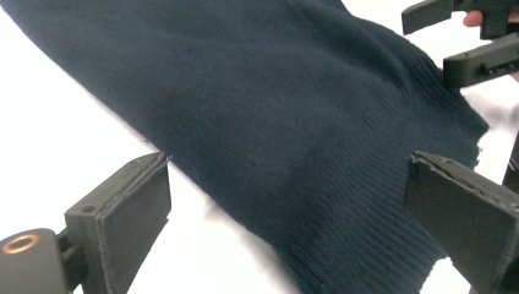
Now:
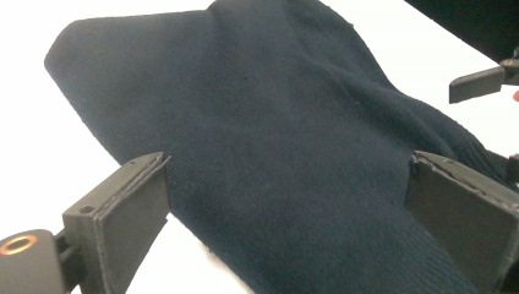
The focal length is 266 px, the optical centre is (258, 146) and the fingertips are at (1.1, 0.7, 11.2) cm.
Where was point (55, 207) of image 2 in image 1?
out of view
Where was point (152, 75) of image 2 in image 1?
out of view
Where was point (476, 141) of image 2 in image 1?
[427, 58]
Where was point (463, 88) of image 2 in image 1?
[415, 16]
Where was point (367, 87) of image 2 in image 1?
[321, 8]
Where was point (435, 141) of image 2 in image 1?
[387, 57]
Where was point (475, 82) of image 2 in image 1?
[426, 9]
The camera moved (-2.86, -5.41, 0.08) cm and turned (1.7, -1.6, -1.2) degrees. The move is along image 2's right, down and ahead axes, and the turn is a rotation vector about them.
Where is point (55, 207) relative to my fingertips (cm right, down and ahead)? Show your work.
In image 1: out of view, so can't triangulate
Depth ≈ 14.2 cm
Right of the camera ≈ -11.0 cm
Down from the camera ≈ 3.3 cm
Offset = (right, down, depth) - fingertips = (-11.0, 3.3, 14.2) - (1.1, 0.7, 11.2) = (-12.1, 2.6, 3.0) cm
Would closing now pinch that exact spot? no
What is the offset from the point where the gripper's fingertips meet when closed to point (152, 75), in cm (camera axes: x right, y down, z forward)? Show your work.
In image 1: out of view, so can't triangulate
Depth ≈ 18.9 cm
Right of the camera = (x - centre x) × depth / focal length = (152 - 258) × 18.9 / 266 = -7.5 cm
Down from the camera = (y - centre y) × depth / focal length = (75 - 146) × 18.9 / 266 = -5.0 cm
Offset = (right, down, depth) - fingertips = (-7.5, -5.0, 18.9) - (1.1, 0.7, 11.2) = (-8.6, -5.7, 7.7) cm
Would closing now pinch that exact spot? no
